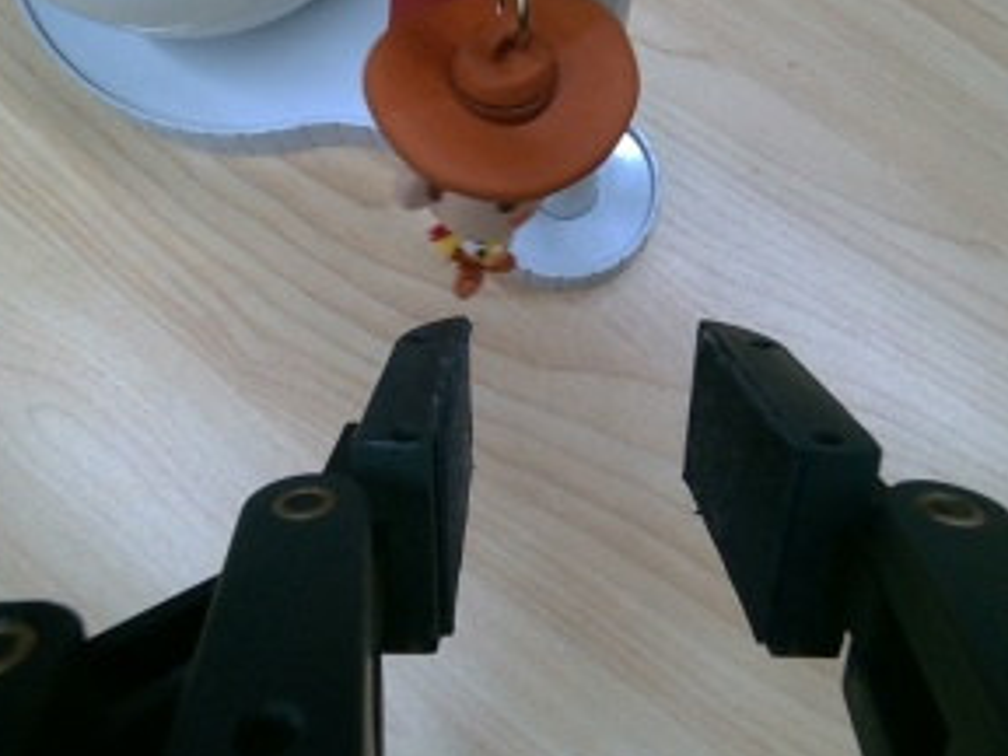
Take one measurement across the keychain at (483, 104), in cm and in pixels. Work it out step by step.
Real span ~ 3.5 cm
Edges: (399, 20), (565, 185)
Apparent span = sqrt((565 - 399)**2 + (185 - 20)**2) = 234 px
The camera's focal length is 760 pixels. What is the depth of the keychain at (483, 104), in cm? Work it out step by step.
Depth = focal length * real span / apparent span = 760 * 3.5 / 234 = 11.4 cm
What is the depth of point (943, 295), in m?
0.241
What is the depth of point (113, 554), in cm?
23.4
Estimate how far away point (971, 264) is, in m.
0.243
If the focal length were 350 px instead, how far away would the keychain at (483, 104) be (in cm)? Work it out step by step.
Depth = focal length * real span / apparent span = 350 * 3.5 / 234 = 5.2 cm
